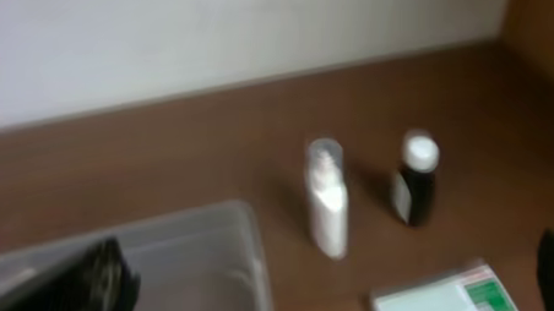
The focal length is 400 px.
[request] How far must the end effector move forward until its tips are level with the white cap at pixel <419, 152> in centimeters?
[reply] 27.8
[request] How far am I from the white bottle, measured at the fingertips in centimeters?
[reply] 29.1
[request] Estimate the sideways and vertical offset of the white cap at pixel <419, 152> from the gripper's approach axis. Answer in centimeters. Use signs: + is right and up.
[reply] [10.5, -13.2]
